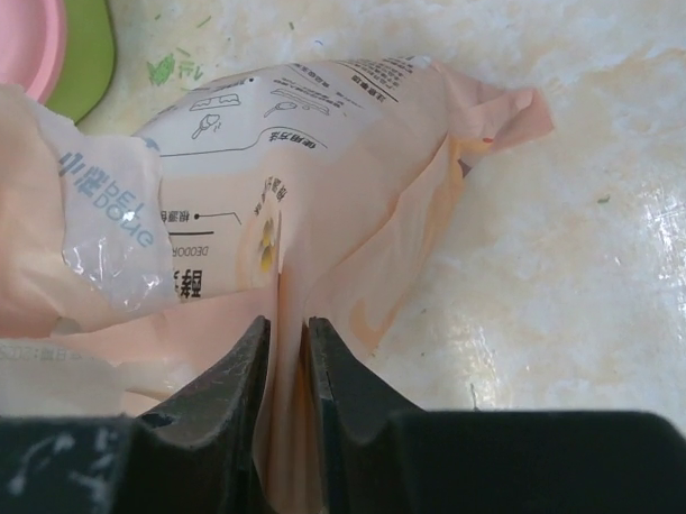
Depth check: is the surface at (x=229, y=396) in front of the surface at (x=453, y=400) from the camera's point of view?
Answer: Yes
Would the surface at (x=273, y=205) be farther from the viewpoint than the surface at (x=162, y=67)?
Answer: No
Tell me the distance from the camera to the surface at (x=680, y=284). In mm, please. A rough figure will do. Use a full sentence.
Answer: Measured from the camera, the surface at (x=680, y=284) is 269 millimetres away.
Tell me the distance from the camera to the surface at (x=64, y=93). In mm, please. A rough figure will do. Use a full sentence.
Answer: Along the camera's viewing axis, the surface at (x=64, y=93) is 372 millimetres out.
